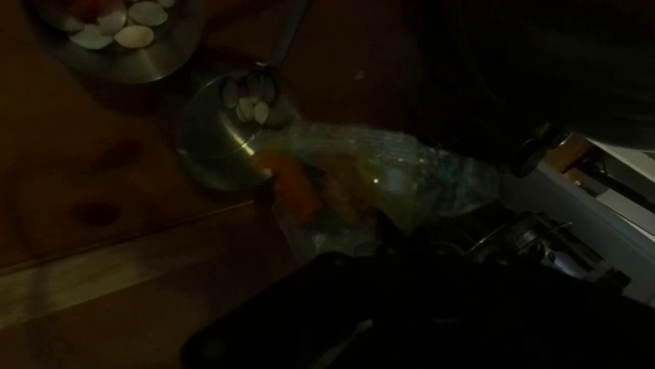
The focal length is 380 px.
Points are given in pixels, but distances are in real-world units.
A straight line from the spot at pixel (x=352, y=67) to the spot at pixel (x=16, y=33) would be 206 mm long.
Measured from the camera, the spot at pixel (x=191, y=113) is 208 mm away.
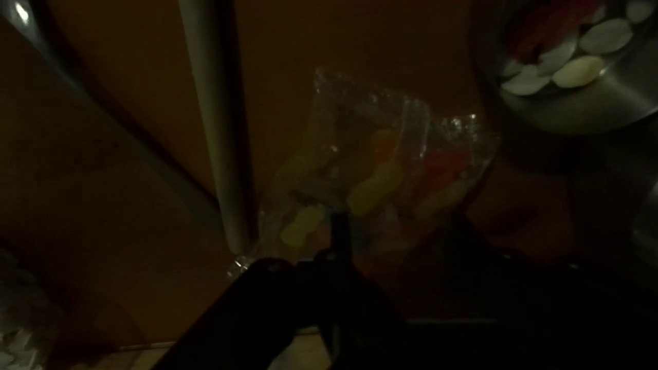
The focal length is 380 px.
A straight line from the spot at pixel (x=558, y=77) to the spot at pixel (x=209, y=105) would be 135 mm long.
Measured from the camera, the spot at pixel (x=316, y=113) is 162 mm away.
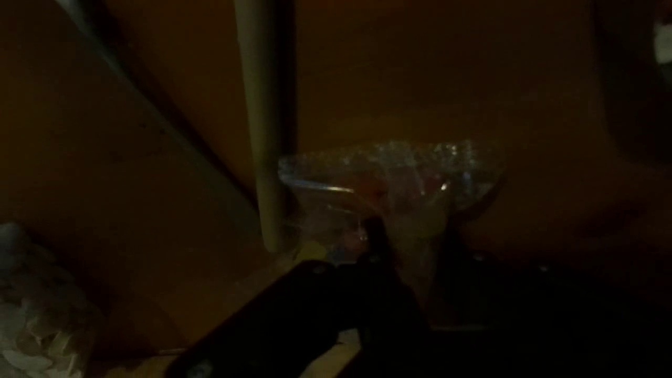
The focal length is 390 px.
A straight line from the spot at pixel (x=422, y=39) to the spot at pixel (x=38, y=87) would be 147 mm long.
Measured from the camera, the spot at pixel (x=422, y=39) is 128 mm away.
